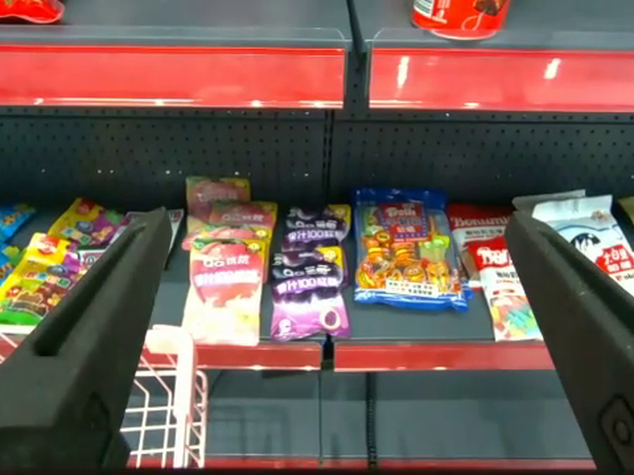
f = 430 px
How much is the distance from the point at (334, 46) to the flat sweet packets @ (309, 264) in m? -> 0.413 m
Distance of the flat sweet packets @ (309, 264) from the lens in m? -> 0.666 m
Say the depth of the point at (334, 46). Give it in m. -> 0.290 m
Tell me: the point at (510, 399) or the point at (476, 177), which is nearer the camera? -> the point at (476, 177)
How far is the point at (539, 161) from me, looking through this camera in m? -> 0.736 m
